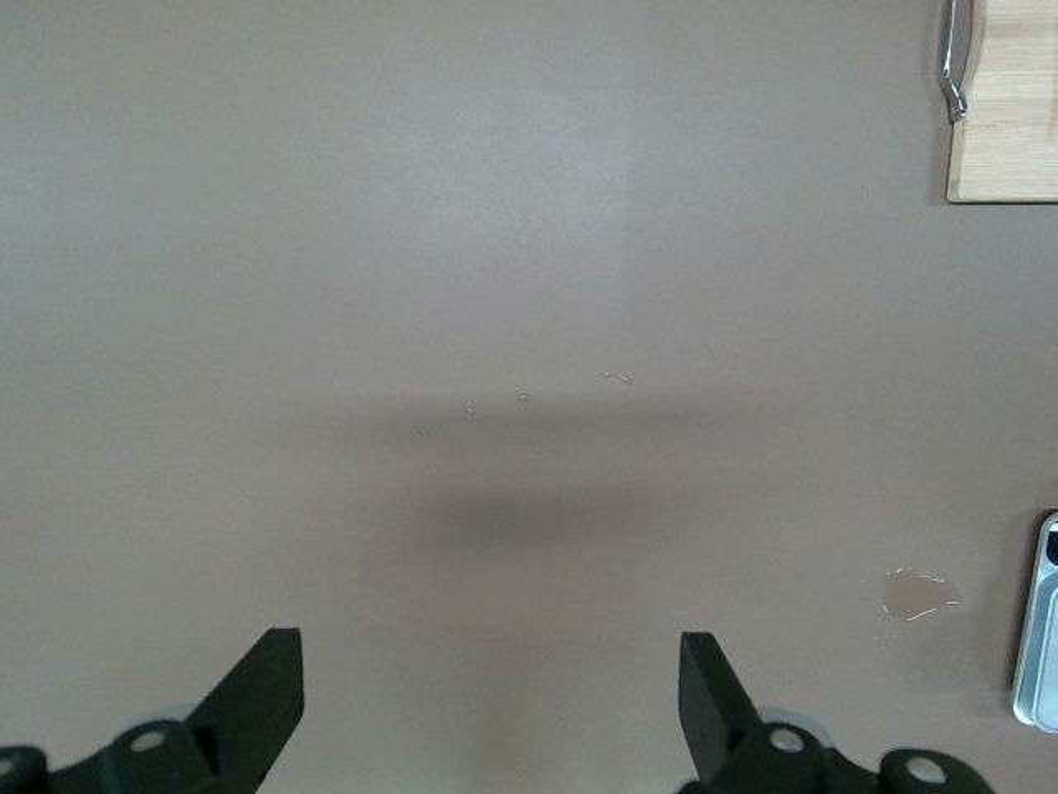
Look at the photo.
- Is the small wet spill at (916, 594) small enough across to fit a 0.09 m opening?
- Yes.
